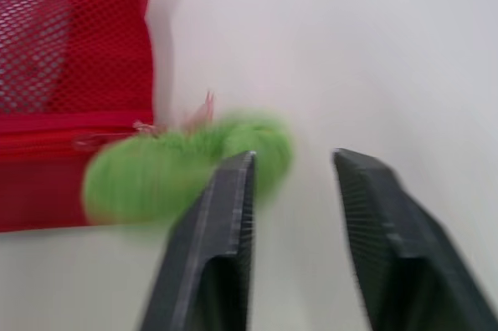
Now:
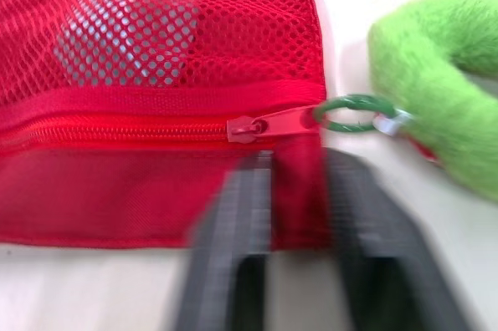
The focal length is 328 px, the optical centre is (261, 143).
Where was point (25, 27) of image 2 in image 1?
out of view
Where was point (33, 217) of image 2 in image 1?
out of view
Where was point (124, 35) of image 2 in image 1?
out of view
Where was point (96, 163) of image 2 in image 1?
out of view
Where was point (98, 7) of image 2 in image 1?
out of view
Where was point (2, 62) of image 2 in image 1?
out of view
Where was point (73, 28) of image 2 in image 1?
out of view
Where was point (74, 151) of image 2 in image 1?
out of view
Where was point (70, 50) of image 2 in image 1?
out of view
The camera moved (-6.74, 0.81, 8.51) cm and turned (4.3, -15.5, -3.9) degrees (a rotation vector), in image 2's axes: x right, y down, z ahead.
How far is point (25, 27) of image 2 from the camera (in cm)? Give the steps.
In image 1: out of view, so can't triangulate
Depth by eye ≈ 13.7 cm
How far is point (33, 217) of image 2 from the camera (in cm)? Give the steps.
In image 1: out of view, so can't triangulate
Depth by eye ≈ 10.3 cm
